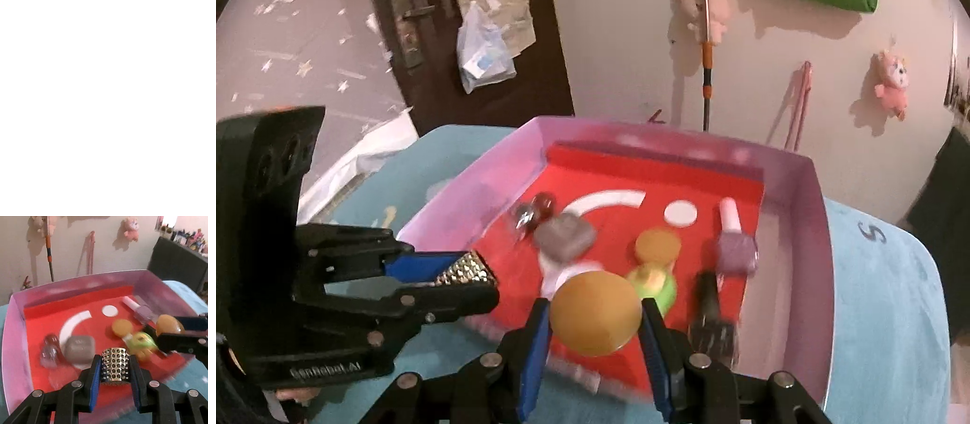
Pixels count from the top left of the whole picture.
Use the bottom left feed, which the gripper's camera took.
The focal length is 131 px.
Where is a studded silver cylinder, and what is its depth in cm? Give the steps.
Pixel: (115, 367)
Endpoints: (101, 364), (129, 365)
Apparent span = √((129 - 101)² + (365 - 364)²) = 28 px
Real span ≈ 2.3 cm
Distance from the camera = focal length · real span / apparent span = 131 · 2.3 / 28 = 10.8 cm
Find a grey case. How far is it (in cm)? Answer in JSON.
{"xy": [79, 348], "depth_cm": 18.9}
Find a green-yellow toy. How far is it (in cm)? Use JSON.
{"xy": [141, 343], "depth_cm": 19.3}
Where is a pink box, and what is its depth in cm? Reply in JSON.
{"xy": [13, 343], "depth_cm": 14.9}
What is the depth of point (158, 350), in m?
0.227
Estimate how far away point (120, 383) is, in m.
0.102
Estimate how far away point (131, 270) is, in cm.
27.9
